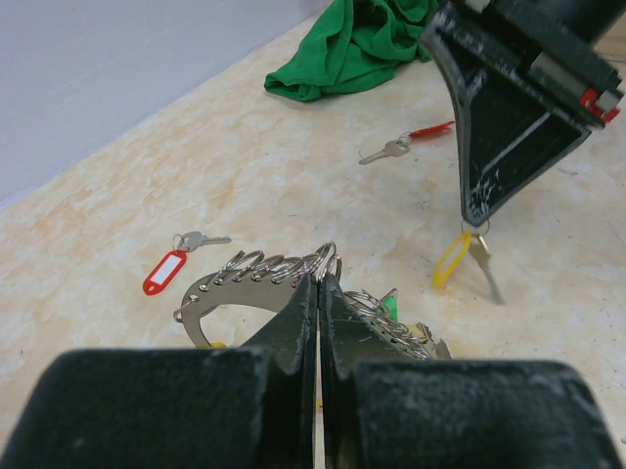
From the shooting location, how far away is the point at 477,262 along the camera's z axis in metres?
0.28

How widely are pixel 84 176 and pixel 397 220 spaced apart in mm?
406

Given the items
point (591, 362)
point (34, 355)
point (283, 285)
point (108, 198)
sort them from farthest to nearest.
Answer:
1. point (108, 198)
2. point (34, 355)
3. point (591, 362)
4. point (283, 285)

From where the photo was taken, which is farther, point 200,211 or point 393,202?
point 200,211

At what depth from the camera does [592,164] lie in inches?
12.69

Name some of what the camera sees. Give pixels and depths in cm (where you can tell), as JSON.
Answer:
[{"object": "green cloth", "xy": [342, 49], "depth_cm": 44.8}, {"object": "keyring", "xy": [245, 273]}, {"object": "red-tagged key", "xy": [166, 273], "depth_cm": 33.8}, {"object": "yellow-tagged key", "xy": [486, 276], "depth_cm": 27.4}, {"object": "pale table", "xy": [548, 322], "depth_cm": 24.2}]

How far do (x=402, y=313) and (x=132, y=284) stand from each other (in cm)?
23.8

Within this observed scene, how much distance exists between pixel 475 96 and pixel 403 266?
136mm

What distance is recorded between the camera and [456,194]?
332 mm

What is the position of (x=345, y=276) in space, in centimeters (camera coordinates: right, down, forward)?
(2.2, 3.2, 29.9)

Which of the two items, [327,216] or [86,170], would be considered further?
[86,170]

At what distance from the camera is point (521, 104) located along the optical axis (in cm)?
19.7

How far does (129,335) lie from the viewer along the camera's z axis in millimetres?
305

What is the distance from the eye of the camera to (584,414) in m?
0.03

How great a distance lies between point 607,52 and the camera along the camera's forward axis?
0.41 meters

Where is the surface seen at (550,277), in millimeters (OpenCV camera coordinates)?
(161, 30, 262)

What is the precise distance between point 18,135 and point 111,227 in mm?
196

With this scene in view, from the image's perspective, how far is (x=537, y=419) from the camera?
0.03 m
